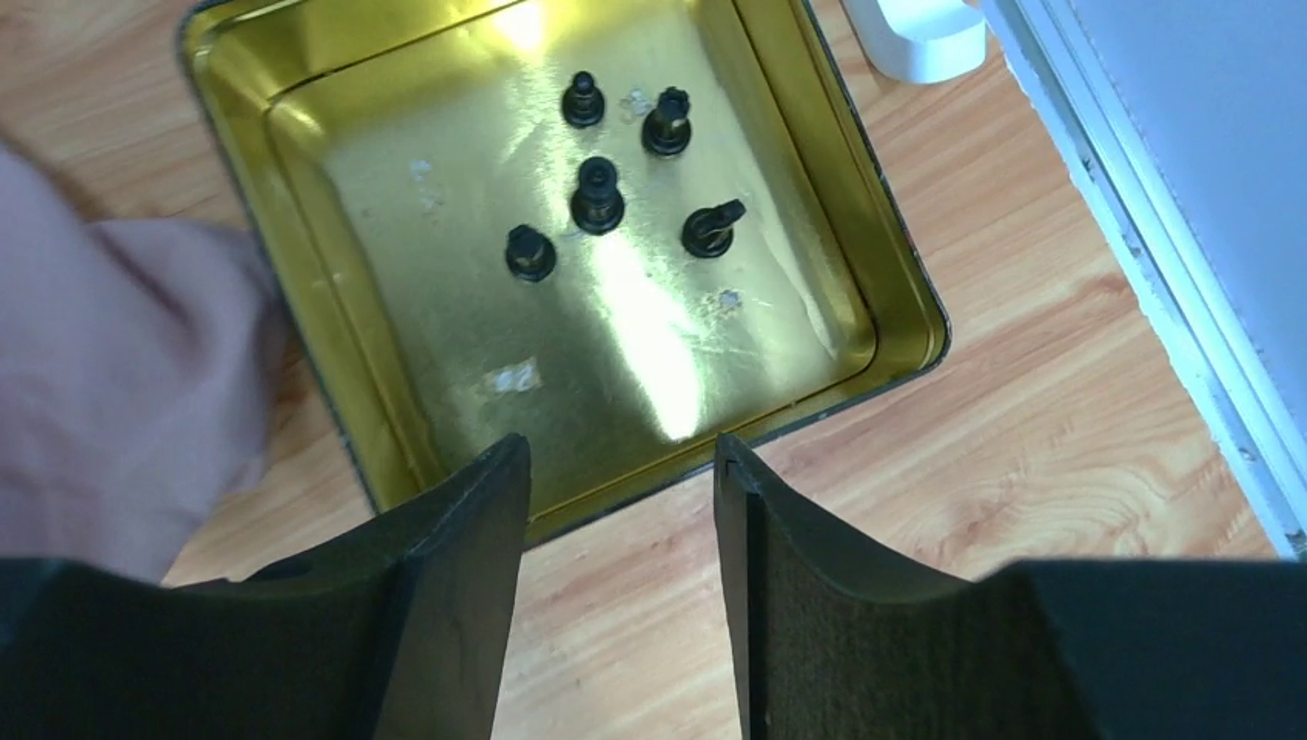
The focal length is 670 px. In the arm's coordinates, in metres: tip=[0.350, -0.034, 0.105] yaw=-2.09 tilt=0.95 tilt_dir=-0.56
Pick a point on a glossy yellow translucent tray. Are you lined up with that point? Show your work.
Glossy yellow translucent tray: at (396, 137)
Spot straight below the gripper: (617, 440)
Error right in the picture ≈ -0.078 m
Error up in the picture ≈ 0.104 m
Picture right, in the arm's axes = (cos(yaw), sin(yaw)) = (cos(-2.09), sin(-2.09)) = (-0.496, -0.868)
Picture up, in the arm's axes = (-sin(yaw), cos(yaw)) = (0.868, -0.496)
Move = error right × picture right + error up × picture up = -0.078 × (-0.496, -0.868) + 0.104 × (0.868, -0.496) = (0.129, 0.016) m
New position = tip + move = (0.350, -0.034) + (0.129, 0.016) = (0.479, -0.018) m
Length of the move = √(0.129² + 0.016²) = 0.130 m
Lined up (within 0.02 m)? 0.130 ≥ 0.02, so no
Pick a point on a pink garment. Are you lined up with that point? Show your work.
Pink garment: at (142, 330)
Spot straight below the gripper: (617, 440)
Error right in the picture ≈ -0.129 m
Error up in the picture ≈ 0.031 m
Picture right, in the arm's axes = (cos(yaw), sin(yaw)) = (cos(-2.09), sin(-2.09)) = (-0.496, -0.868)
Picture up, in the arm's axes = (-sin(yaw), cos(yaw)) = (0.868, -0.496)
Move = error right × picture right + error up × picture up = -0.129 × (-0.496, -0.868) + 0.031 × (0.868, -0.496) = (0.091, 0.097) m
New position = tip + move = (0.350, -0.034) + (0.091, 0.097) = (0.441, 0.063) m
Length of the move = √(0.091² + 0.097²) = 0.133 m
Lined up (within 0.02 m)? 0.133 ≥ 0.02, so no
